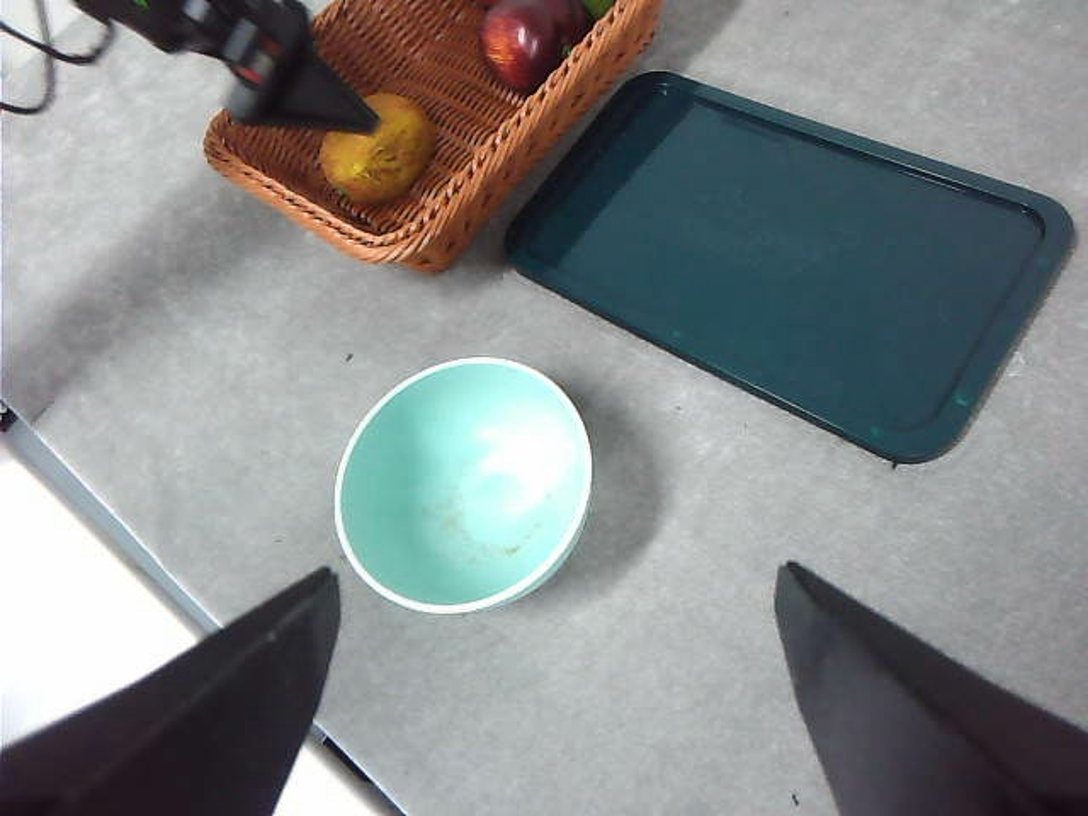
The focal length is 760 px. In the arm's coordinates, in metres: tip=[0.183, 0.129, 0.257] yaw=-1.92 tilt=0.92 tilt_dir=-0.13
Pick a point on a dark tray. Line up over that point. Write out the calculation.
Dark tray: at (799, 255)
Where the gripper would land: (706, 750)
Error right in the picture ≈ 0.073 m
Error up in the picture ≈ 0.238 m
Picture right, in the arm's axes = (cos(yaw), sin(yaw)) = (cos(-1.92), sin(-1.92)) = (-0.342, -0.940)
Picture up, in the arm's axes = (-sin(yaw), cos(yaw)) = (0.940, -0.342)
Move = error right × picture right + error up × picture up = 0.073 × (-0.342, -0.940) + 0.238 × (0.940, -0.342) = (0.199, -0.150) m
New position = tip + move = (0.183, 0.129) + (0.199, -0.150) = (0.382, -0.021) m
Length of the move = √(0.199² + (-0.150)²) = 0.249 m
Already lined up (within 0.02 m)? 0.249 ≥ 0.02, so no
